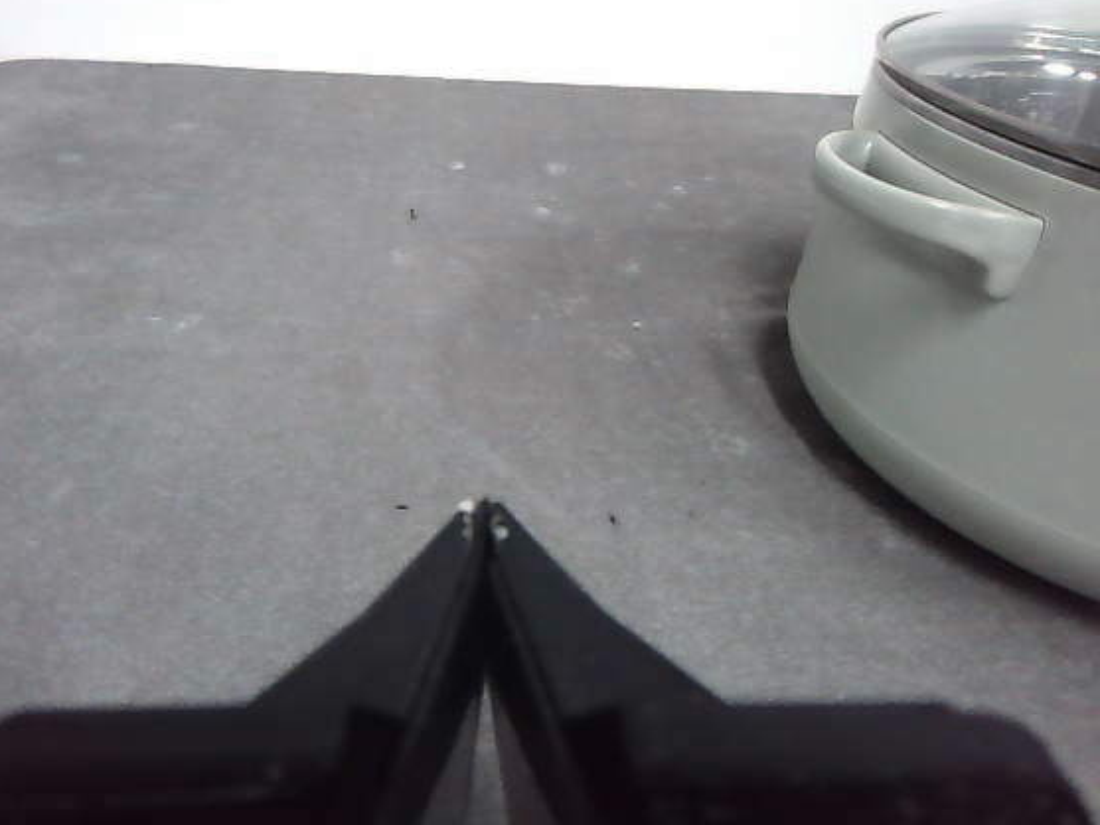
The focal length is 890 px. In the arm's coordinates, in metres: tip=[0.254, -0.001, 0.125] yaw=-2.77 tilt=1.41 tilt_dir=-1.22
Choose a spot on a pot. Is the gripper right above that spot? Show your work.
Pot: at (962, 332)
Where the gripper would land: below the image
Gap right in the image ≈ 0.149 m
Gap up in the image ≈ 0.137 m
Image right, in the arm's axes = (cos(yaw), sin(yaw)) = (cos(-2.77), sin(-2.77)) = (-0.932, -0.363)
Image up, in the arm's axes = (-sin(yaw), cos(yaw)) = (0.363, -0.932)
Move = gap right × image right + gap up × image up = 0.149 × (-0.932, -0.363) + 0.137 × (0.363, -0.932) = (-0.089, -0.182) m
Goal = tip + move = (0.254, -0.001) + (-0.089, -0.182) = (0.165, -0.183) m
Distance to move = √((-0.089)² + (-0.182)²) = 0.203 m
Lined up (within 0.02 m)? 0.203 ≥ 0.02, so no
